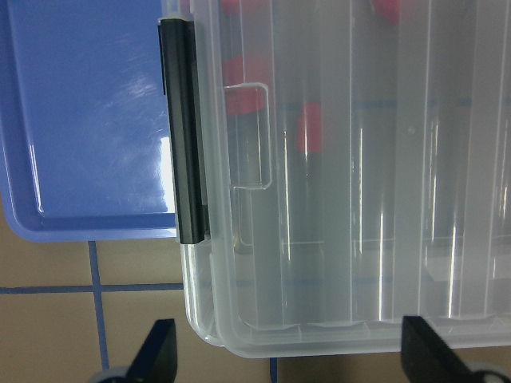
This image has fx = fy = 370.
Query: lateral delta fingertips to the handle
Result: 7cm to the left
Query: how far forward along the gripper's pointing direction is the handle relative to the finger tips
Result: 14cm
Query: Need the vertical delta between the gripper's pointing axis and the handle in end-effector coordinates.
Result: 9cm up
